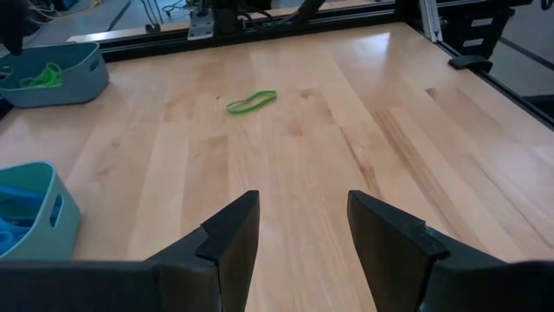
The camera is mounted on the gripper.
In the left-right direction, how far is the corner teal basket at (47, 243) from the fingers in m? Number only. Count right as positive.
-0.194

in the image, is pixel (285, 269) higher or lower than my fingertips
Lower

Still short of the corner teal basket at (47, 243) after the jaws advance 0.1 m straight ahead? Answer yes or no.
No

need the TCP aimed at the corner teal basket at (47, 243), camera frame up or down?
down

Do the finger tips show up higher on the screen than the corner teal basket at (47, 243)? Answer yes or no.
Yes

